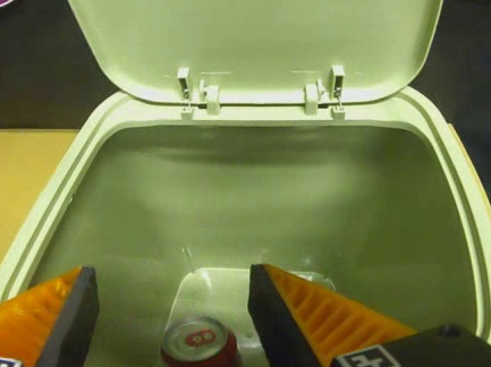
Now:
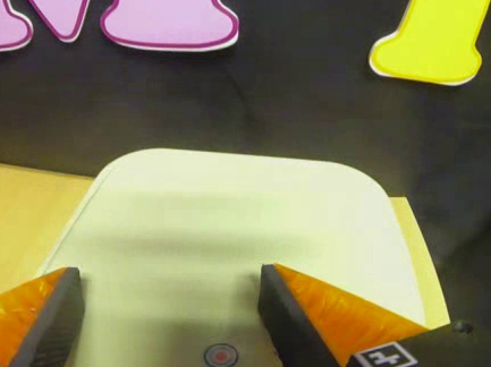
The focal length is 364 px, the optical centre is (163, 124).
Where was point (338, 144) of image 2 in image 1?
hidden
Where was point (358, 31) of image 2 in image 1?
out of view
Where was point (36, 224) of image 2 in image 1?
hidden
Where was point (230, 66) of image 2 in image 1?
out of view
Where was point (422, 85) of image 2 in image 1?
out of view
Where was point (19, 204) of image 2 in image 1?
[46, 168]
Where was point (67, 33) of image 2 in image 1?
out of view
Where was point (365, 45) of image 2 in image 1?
out of view
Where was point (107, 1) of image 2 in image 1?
out of view
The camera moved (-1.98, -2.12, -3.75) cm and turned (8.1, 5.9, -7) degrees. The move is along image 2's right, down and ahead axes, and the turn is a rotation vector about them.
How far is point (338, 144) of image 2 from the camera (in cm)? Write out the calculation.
Same point in image 1: hidden, so can't triangulate
Estimated depth ≈ 45.0 cm
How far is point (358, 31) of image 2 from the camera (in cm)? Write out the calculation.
Same point in image 1: out of view, so can't triangulate
Estimated depth ≈ 32.8 cm
